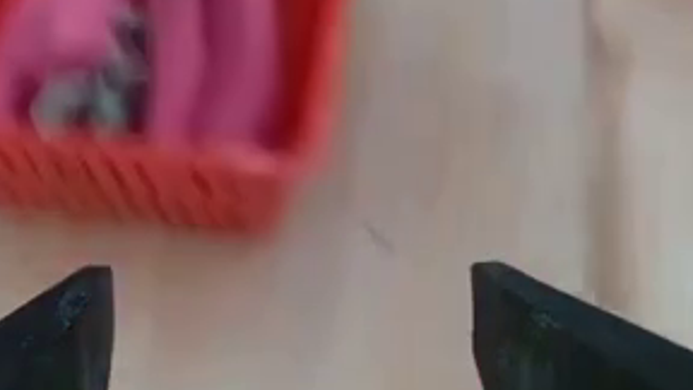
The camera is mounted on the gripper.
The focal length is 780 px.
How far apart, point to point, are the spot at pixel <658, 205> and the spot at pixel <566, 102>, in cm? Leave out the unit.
4.3

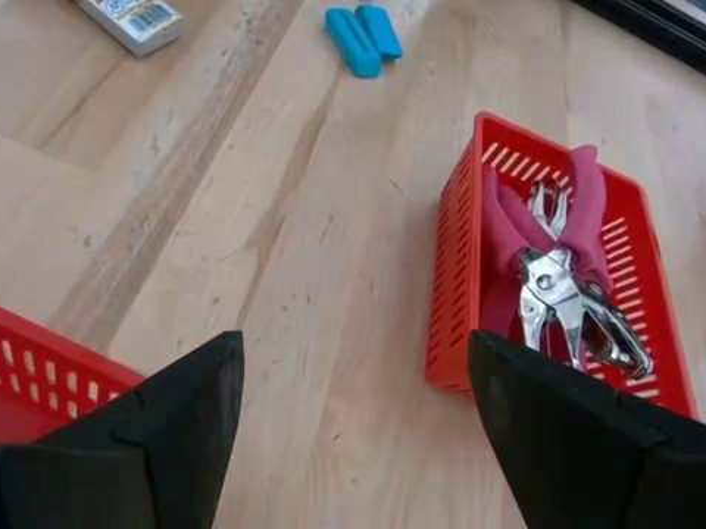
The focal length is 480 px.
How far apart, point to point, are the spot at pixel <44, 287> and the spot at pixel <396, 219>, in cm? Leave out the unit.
18.3

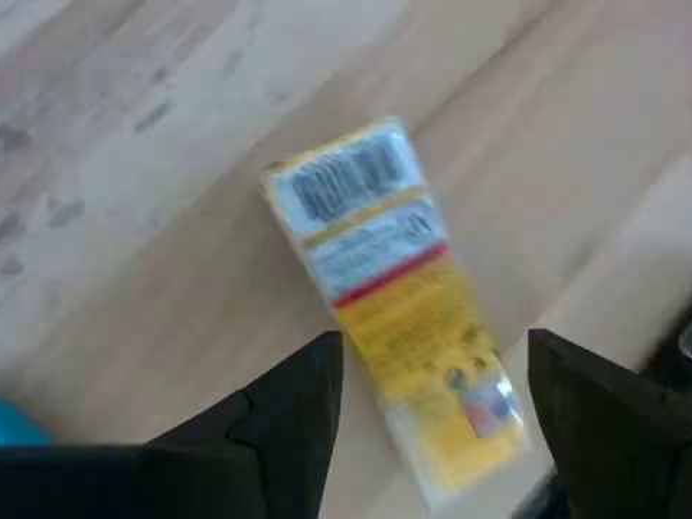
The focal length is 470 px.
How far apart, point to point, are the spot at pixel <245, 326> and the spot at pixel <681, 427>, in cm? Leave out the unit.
10.2

